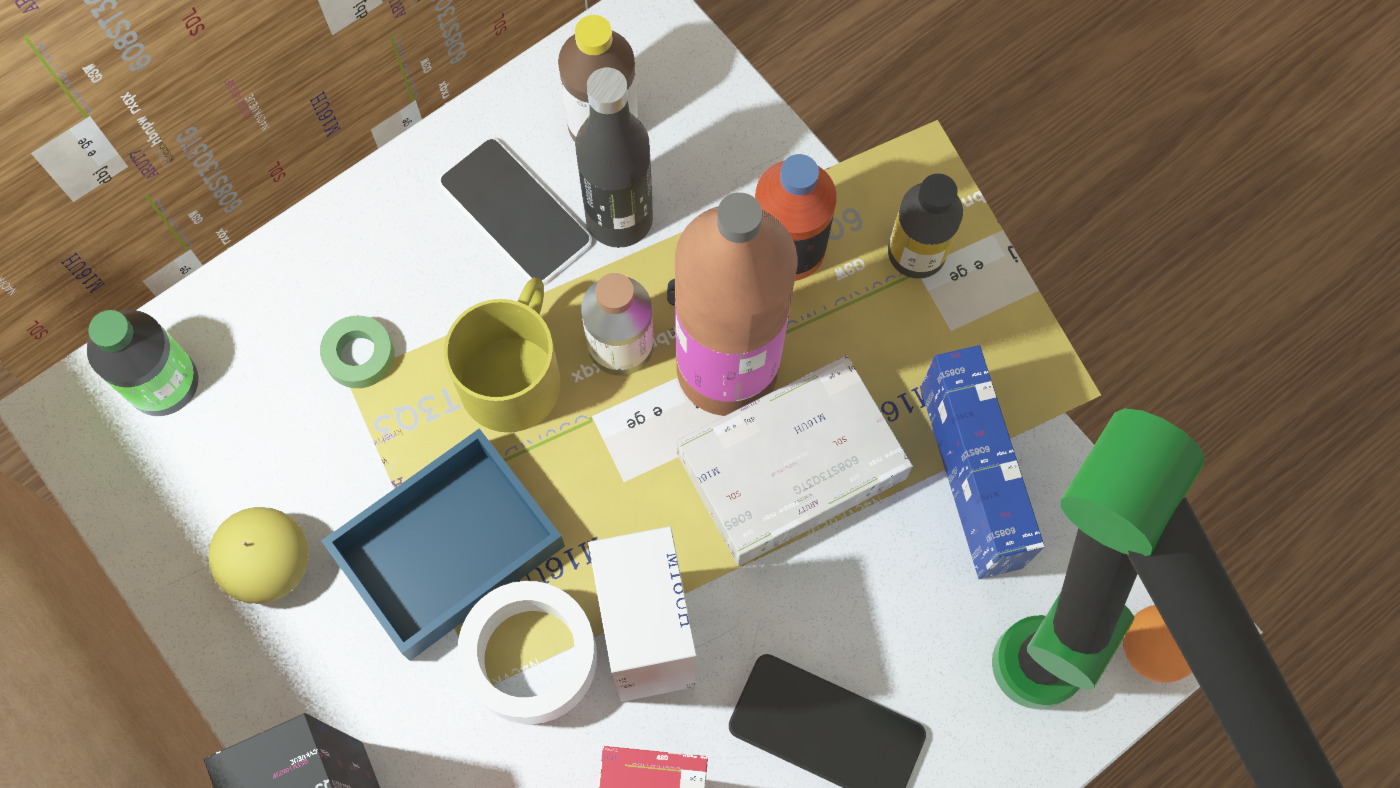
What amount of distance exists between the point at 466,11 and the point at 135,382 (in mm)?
578

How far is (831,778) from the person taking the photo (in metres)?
1.203

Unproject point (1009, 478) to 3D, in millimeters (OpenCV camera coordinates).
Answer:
(243, 66, 1201)

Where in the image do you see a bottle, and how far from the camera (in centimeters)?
[732,303], 107.4 centimeters

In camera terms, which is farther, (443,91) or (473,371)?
(443,91)

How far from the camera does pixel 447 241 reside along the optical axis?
1.353m

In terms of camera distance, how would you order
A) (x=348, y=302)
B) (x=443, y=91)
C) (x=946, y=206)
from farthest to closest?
1. (x=443, y=91)
2. (x=348, y=302)
3. (x=946, y=206)

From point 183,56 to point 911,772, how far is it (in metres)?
0.876

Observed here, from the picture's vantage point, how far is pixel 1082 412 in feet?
7.411

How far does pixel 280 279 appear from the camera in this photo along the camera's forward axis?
4.397 ft

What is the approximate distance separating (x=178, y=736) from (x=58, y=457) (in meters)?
0.267

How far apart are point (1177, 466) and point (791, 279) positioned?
0.366m

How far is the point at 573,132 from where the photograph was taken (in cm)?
136.7

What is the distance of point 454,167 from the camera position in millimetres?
1367

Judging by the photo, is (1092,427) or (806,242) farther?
(1092,427)

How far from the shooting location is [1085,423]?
7.394ft

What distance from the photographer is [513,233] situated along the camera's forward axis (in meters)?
1.347

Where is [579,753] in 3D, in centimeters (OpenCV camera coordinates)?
(-9.6, 28.5, 121.5)
